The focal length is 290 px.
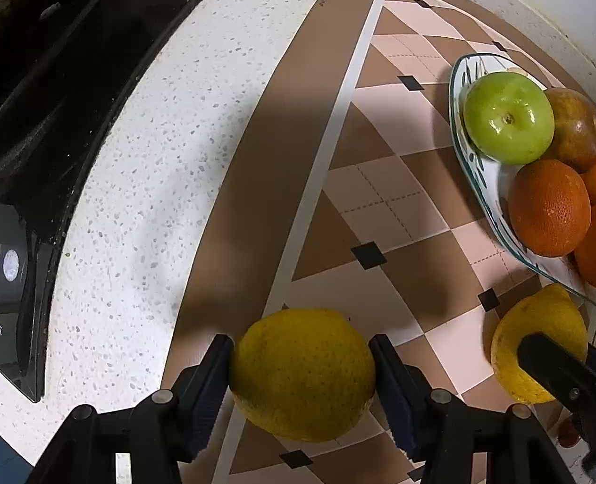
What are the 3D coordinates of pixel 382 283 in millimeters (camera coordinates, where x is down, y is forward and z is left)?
(21, 141, -43)

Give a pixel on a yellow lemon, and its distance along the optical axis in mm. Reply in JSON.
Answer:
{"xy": [303, 374], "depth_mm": 84}

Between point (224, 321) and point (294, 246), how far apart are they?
0.050 m

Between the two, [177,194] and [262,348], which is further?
[177,194]

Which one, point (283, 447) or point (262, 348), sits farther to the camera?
point (283, 447)

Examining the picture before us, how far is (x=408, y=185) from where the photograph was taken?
0.486 ft

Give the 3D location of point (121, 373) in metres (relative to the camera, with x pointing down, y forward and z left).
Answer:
(0.071, 0.126, 0.098)

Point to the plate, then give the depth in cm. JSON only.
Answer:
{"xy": [463, 132], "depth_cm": 12.3}

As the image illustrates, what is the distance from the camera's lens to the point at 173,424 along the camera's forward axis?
0.209 ft

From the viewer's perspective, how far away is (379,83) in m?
0.156

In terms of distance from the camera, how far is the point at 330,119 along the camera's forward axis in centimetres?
15.0

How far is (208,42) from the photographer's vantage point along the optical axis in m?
0.155

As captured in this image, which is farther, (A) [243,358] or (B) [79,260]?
(B) [79,260]

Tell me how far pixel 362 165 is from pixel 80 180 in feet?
0.542

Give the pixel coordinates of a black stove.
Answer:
[38,109]

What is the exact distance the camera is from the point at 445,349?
5.43 inches

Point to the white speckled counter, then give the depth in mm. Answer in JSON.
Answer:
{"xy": [146, 179], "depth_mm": 141}

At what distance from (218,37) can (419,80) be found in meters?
0.136

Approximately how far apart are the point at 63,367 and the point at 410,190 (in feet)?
0.766

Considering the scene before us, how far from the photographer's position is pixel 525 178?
0.114 metres

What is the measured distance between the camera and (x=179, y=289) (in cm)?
13.4
